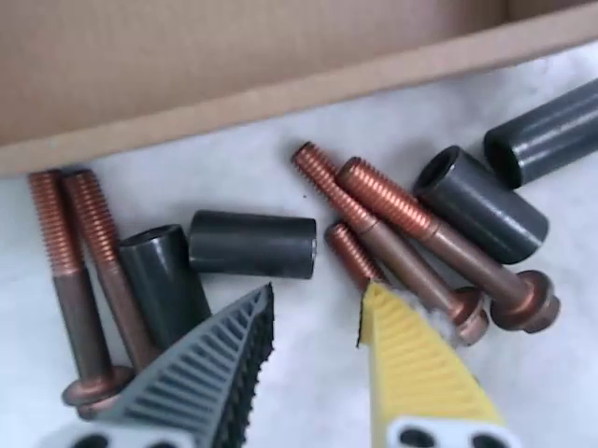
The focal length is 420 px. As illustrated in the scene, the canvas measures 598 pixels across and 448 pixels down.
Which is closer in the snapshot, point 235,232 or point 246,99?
point 246,99

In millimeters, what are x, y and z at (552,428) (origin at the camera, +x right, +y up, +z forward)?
(91, -74, 152)

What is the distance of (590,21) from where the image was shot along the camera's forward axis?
83 millimetres

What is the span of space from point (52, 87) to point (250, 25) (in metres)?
0.06

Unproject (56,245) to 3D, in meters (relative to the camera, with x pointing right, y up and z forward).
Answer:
(-0.074, -0.006, 0.129)

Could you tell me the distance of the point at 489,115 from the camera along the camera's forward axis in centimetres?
12.8

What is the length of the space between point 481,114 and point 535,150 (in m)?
0.02

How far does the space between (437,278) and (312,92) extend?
8.0cm

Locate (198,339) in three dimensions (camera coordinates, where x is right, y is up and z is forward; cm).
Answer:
(-2.4, -2.7, 9.9)

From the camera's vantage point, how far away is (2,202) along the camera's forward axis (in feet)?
0.43

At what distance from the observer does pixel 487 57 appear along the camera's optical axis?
0.274 ft

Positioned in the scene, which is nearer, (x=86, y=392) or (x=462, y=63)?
(x=462, y=63)

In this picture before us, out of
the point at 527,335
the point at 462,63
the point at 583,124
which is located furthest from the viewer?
the point at 527,335

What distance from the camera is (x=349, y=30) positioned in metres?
0.12

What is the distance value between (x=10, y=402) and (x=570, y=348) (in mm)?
196

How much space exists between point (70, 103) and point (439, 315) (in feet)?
0.43

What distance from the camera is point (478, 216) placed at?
12.4 centimetres

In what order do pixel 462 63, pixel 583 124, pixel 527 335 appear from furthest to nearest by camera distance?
pixel 527 335
pixel 583 124
pixel 462 63

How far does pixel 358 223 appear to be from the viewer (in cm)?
13.2

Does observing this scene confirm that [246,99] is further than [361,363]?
No

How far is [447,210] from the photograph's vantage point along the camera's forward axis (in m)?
0.13

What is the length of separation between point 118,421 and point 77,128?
0.292 ft

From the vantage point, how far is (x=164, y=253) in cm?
12.5
